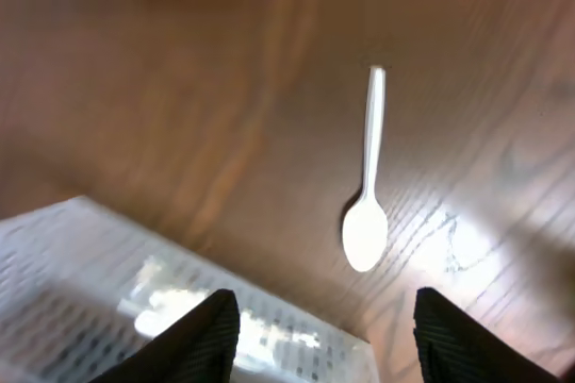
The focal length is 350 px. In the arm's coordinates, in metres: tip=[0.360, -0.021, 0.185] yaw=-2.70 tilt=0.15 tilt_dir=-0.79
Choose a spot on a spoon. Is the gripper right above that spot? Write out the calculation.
Spoon: pixel (364, 222)
Going straight down, the gripper lands at: (334, 164)
Offset right in the image ≈ 0.028 m
Offset up in the image ≈ -0.052 m
Image right, in the arm's axes = (cos(yaw), sin(yaw)) = (cos(-2.70), sin(-2.70)) = (-0.904, -0.427)
Image up, in the arm's axes = (-sin(yaw), cos(yaw)) = (0.427, -0.904)
Move = offset right · image right + offset up · image up = 0.028 · (-0.904, -0.427) + (-0.052) · (0.427, -0.904) = (-0.048, 0.035) m
Goal = tip + move = (0.360, -0.021) + (-0.048, 0.035) = (0.312, 0.014) m
Distance to move = √((-0.048)² + 0.035²) = 0.059 m
Lined up (within 0.02 m)? 0.059 ≥ 0.02, so no
